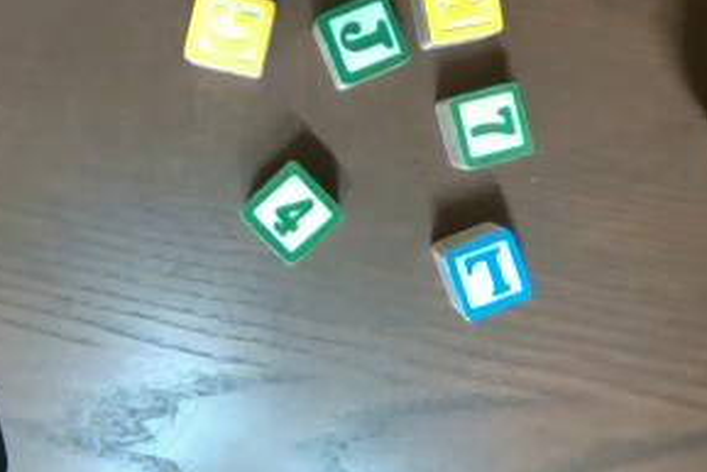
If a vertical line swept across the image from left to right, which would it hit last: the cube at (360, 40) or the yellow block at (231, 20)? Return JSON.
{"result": "the cube"}

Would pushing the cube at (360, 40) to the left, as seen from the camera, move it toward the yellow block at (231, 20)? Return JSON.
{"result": "yes"}

